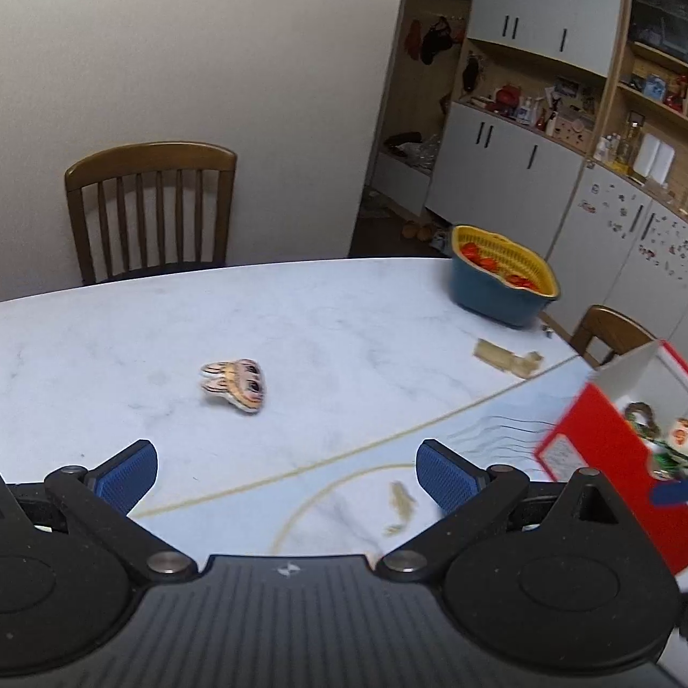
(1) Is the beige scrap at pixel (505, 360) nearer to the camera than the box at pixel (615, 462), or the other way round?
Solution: The box
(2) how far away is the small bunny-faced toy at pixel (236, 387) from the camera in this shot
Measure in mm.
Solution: 344 mm
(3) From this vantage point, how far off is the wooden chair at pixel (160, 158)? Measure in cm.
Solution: 92.3 cm
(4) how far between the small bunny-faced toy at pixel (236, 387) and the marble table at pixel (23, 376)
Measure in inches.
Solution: 8.7 in
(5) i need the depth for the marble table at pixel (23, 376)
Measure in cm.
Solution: 34.3 cm
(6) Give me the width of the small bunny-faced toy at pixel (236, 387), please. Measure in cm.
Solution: 5.7 cm
